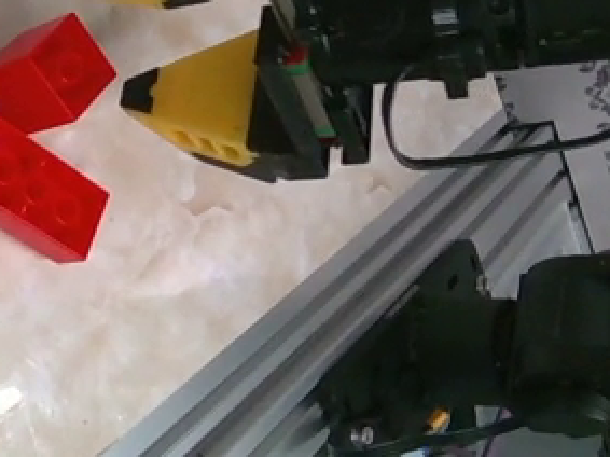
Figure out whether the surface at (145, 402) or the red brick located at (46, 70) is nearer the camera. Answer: the red brick located at (46, 70)
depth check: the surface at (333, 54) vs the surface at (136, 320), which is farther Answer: the surface at (136, 320)
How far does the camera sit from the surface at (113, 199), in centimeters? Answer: about 37.7 cm
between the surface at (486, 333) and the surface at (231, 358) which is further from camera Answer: the surface at (486, 333)
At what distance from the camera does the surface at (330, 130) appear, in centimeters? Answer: about 28.7 cm
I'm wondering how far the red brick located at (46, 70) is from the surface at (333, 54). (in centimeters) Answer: about 11.3 cm
